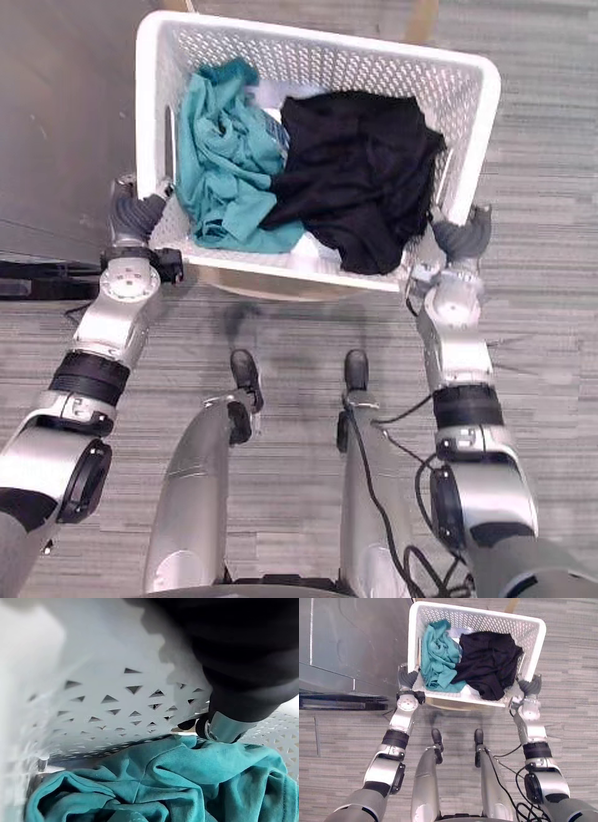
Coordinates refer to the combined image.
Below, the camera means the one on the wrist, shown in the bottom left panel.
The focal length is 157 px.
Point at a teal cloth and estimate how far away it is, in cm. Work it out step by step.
Position in the image: (156, 783)
Endpoints: (44, 780), (293, 780)
Span in pixels = 293 - 44 = 249 px
Actual span: about 19.4 cm
Depth = focal length * actual span / span in pixels = 157 * 19.4 / 249 = 12.2 cm
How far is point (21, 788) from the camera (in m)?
0.079
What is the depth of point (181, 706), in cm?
8.9
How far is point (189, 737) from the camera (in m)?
0.127
